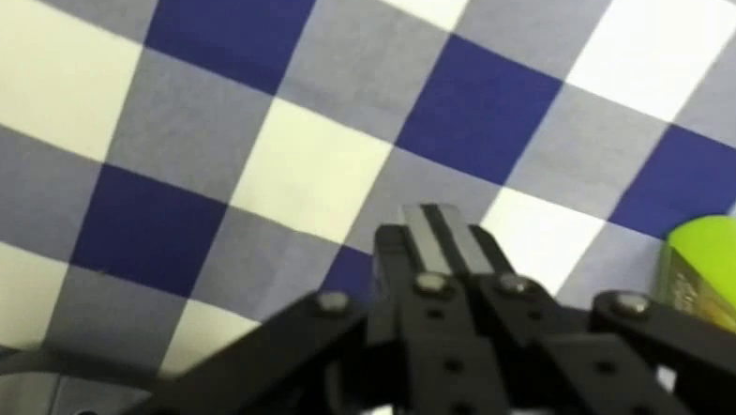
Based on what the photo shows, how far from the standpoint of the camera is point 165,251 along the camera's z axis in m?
0.23

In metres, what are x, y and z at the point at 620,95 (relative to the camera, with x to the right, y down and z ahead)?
(0.083, -0.038, 0.237)

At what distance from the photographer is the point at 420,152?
0.23 metres

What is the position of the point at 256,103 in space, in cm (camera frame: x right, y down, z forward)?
(-3.6, -3.3, 21.6)

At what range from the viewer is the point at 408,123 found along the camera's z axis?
0.751ft

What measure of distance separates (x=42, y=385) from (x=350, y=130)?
0.434 feet

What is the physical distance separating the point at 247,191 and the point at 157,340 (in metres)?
0.07

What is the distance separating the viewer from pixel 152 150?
0.714ft

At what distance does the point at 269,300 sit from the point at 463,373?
6.39 inches

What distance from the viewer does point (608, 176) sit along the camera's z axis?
25.2 centimetres

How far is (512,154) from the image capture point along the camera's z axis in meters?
0.24

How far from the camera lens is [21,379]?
223 millimetres

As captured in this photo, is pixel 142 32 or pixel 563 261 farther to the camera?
pixel 563 261

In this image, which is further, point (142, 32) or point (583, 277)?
point (583, 277)

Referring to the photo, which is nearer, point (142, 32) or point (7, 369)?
point (142, 32)

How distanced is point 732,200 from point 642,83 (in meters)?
0.06

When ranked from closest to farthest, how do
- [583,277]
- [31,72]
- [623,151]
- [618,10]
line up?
[31,72]
[618,10]
[623,151]
[583,277]

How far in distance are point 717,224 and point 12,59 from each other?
24.1cm

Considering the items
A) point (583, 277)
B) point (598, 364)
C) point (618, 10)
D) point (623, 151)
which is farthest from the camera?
point (583, 277)

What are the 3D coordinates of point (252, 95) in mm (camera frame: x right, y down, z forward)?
(-37, -36, 215)

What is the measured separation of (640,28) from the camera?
0.23m

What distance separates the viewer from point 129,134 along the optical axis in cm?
21.4

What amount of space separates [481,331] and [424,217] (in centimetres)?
4.2
